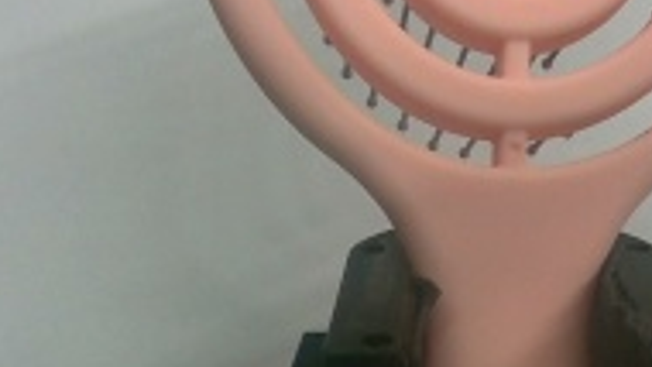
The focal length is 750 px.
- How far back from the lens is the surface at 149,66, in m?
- 0.237 m
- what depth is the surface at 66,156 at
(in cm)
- 22.2 cm
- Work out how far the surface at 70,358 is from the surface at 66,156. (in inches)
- 2.4 in
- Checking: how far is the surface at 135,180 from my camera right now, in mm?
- 214 mm
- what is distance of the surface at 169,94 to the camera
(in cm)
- 23.0 cm
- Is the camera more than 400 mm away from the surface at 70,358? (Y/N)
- N
